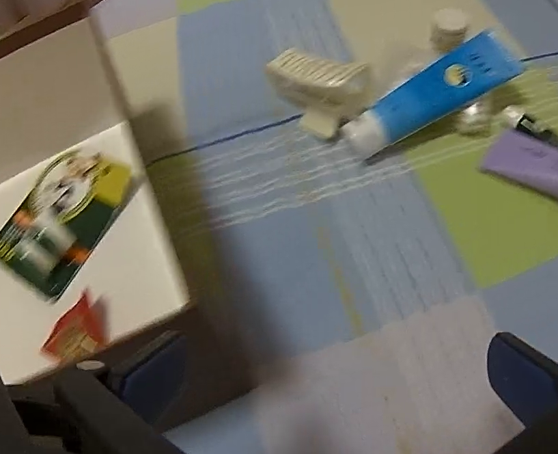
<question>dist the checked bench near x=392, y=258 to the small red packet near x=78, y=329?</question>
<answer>~19.6 cm</answer>
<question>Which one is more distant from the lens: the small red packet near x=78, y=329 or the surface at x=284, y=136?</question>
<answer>The surface at x=284, y=136</answer>
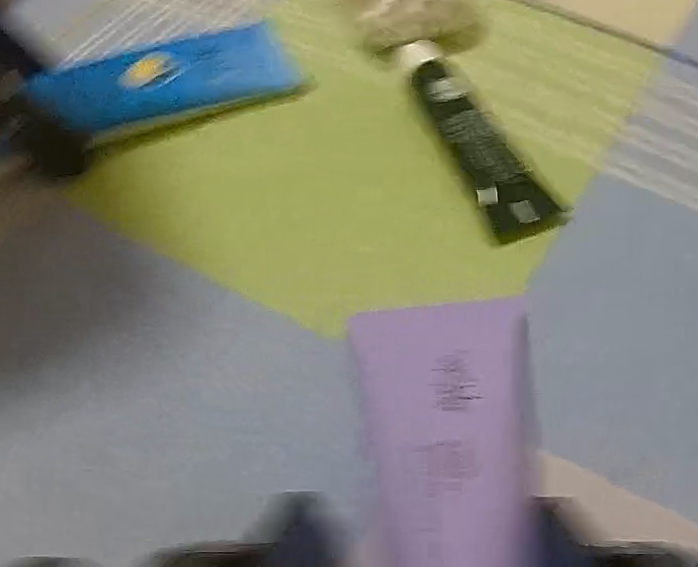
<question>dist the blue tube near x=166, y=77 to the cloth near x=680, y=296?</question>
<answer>~18.7 cm</answer>
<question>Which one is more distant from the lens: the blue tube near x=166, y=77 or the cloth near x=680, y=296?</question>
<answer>The blue tube</answer>
